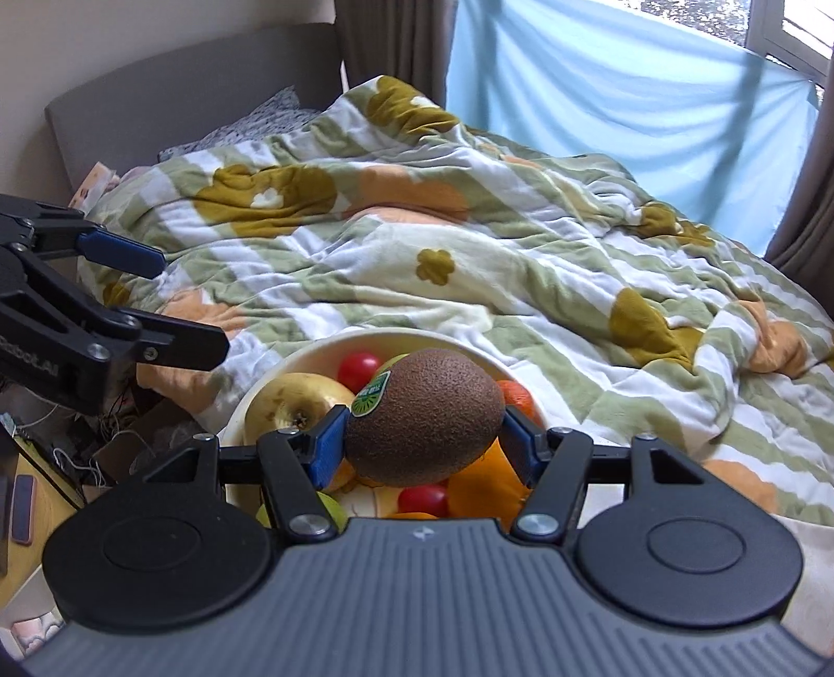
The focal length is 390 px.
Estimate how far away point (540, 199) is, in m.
0.74
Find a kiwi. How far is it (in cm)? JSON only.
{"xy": [436, 417], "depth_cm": 11.5}
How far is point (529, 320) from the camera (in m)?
0.58
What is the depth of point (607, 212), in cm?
80.5
